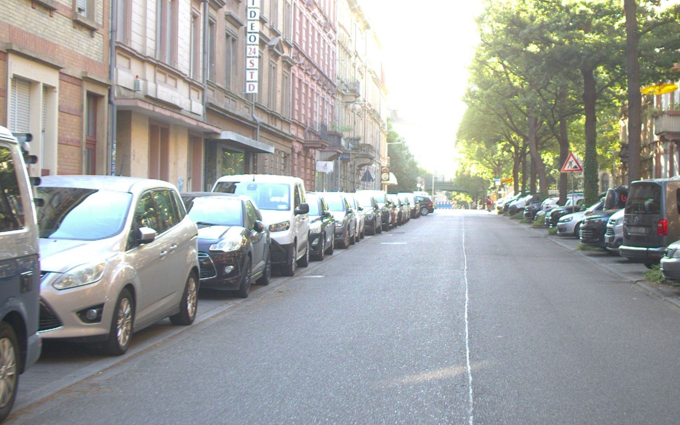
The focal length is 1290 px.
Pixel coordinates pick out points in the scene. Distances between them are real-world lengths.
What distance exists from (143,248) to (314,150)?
55.2 metres

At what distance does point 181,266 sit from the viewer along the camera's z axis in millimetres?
13360

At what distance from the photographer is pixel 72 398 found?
31.4 ft

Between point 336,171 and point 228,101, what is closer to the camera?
point 228,101

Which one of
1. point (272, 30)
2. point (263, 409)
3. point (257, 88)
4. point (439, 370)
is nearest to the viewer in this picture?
point (263, 409)

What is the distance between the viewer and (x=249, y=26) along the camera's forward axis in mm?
47460

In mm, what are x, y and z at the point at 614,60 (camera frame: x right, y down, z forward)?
(9300, -5100, 43406)

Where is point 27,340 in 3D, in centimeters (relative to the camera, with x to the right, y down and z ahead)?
(-209, 85, 861)

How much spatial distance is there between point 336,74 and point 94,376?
67.7 m

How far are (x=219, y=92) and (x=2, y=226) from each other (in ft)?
114

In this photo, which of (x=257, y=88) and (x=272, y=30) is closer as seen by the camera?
(x=257, y=88)

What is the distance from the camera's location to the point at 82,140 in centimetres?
2778

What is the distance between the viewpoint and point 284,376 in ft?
35.6

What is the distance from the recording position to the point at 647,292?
2066cm

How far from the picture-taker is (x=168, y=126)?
3599 cm

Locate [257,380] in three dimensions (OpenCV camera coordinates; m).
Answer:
(-0.68, 1.38, 10.61)

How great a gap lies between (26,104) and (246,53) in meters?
23.5

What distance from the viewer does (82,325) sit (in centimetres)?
1106

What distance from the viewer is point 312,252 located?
24.5 meters

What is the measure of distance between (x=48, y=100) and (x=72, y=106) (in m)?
1.57

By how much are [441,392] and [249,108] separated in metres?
38.6

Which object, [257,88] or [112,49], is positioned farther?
[257,88]

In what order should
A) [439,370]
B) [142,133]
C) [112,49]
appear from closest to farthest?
[439,370]
[112,49]
[142,133]
